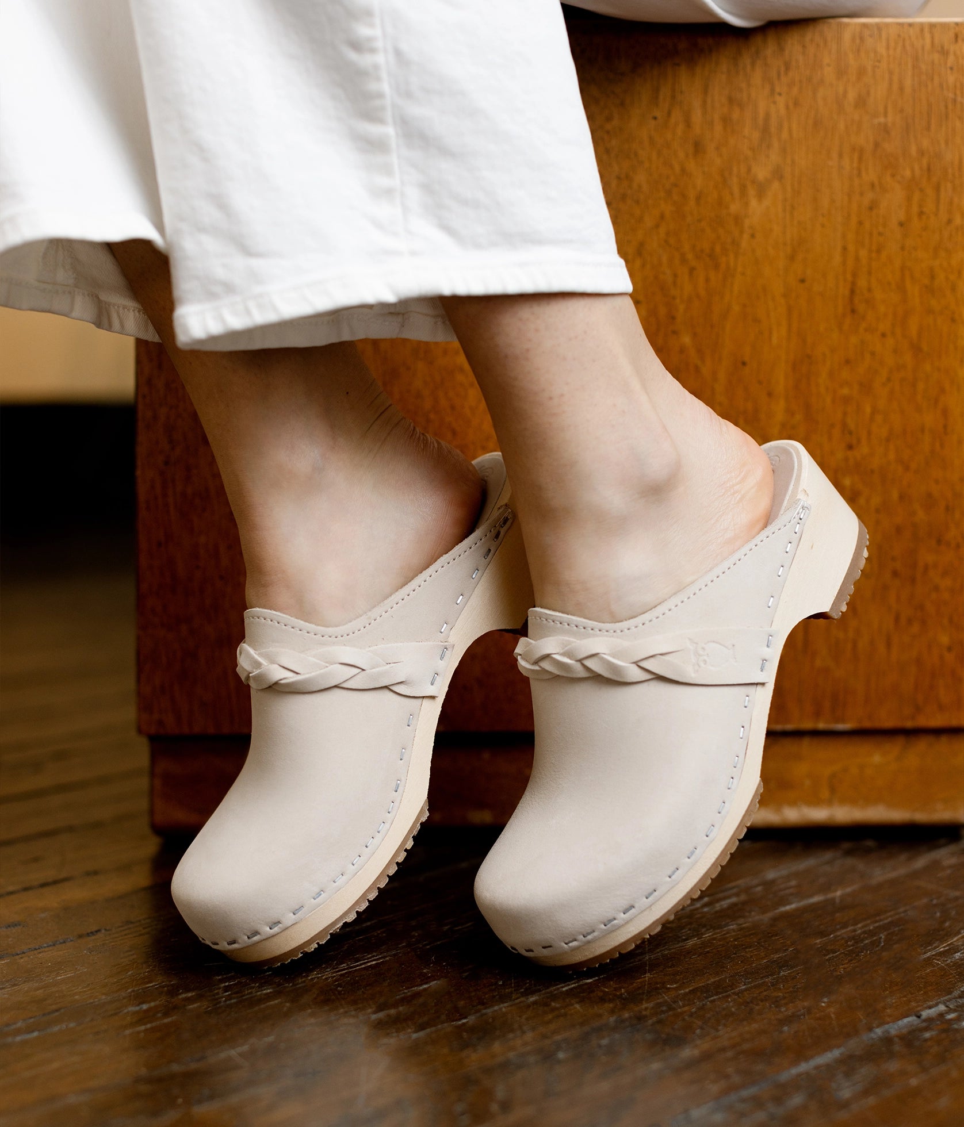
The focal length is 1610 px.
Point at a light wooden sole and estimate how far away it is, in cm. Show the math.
Pixel: (795, 609)
Edge pixels: (596, 965), (849, 509)
Size in pixels = √((849 - 596)² + (965 - 509)²) = 521 px
Real size ≈ 20.9 cm
Depth = focal length × real size / size in pixels = 1610 × 20.9 / 521 = 64.6 cm
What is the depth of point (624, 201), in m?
0.74
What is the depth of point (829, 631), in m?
0.77
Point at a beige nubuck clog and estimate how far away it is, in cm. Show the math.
Pixel: (661, 735)
Edge pixels: (521, 951), (823, 478)
Size in pixels = √((823 - 521)² + (951 - 478)²) = 561 px
Real size ≈ 21.1 cm
Depth = focal length × real size / size in pixels = 1610 × 21.1 / 561 = 60.6 cm
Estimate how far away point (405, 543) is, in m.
0.65
